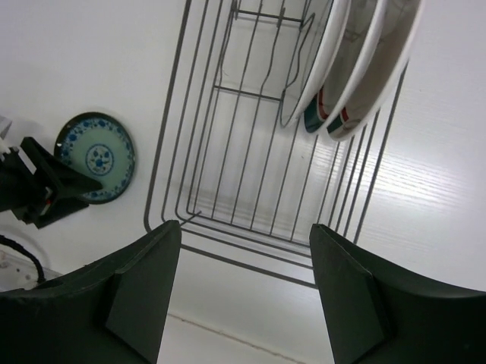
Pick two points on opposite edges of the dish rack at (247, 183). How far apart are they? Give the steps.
Physical span ≈ 33.3 cm
Opposite edges: (166, 104), (380, 161)
Span in pixels = √((380 - 166)² + (161 - 104)²) = 221 px
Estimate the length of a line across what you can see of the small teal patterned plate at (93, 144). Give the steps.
Physical span ≈ 14.9 cm
Opposite edges: (75, 117), (121, 193)
Span in pixels = √((121 - 75)² + (193 - 117)²) = 89 px
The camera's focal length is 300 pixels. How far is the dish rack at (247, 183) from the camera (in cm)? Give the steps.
Distance = focal length × physical span / span in pixels = 300 × 33.3 / 221 = 45.2 cm
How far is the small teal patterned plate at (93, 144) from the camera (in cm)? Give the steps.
Distance = focal length × physical span / span in pixels = 300 × 14.9 / 89 = 50.2 cm
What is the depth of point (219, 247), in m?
0.471
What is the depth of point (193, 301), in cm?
48.7
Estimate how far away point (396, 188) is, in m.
0.416
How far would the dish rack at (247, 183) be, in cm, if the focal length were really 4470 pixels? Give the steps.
Distance = focal length × physical span / span in pixels = 4470 × 33.3 / 221 = 673.5 cm
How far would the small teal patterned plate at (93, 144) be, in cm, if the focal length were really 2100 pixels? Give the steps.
Distance = focal length × physical span / span in pixels = 2100 × 14.9 / 89 = 351.6 cm
